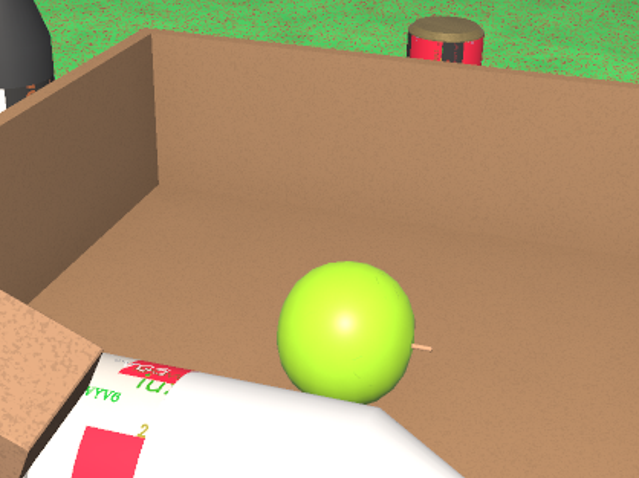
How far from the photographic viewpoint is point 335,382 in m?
0.509

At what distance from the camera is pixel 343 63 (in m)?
0.704

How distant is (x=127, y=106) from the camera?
0.718 metres

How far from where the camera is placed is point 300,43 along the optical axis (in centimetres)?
113.5

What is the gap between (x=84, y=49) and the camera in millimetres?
1096

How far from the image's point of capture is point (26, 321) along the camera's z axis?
0.384m

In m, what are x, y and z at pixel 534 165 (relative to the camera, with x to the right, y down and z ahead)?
(0.143, -0.049, 0.696)

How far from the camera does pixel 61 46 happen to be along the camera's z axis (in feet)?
3.621

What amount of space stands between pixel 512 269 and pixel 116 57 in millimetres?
296

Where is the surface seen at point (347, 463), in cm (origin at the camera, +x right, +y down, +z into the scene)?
(1.0, 8.0, 37.5)

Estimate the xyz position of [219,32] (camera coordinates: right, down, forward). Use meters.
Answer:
(-0.112, -0.230, 1.164)

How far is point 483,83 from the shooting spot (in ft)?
2.237

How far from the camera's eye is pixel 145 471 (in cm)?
38.5
